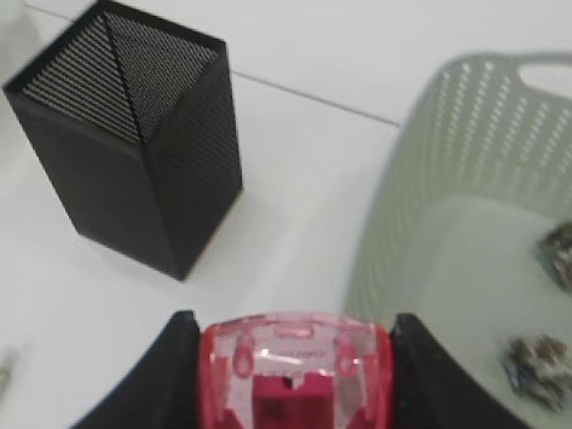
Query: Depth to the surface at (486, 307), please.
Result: Around 12.3 inches.
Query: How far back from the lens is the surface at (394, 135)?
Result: Around 15.0 inches.
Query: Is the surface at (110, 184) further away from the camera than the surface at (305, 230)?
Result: No.
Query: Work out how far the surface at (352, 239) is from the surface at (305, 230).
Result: Around 1.1 inches.
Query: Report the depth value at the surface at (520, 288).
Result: Around 12.5 inches.
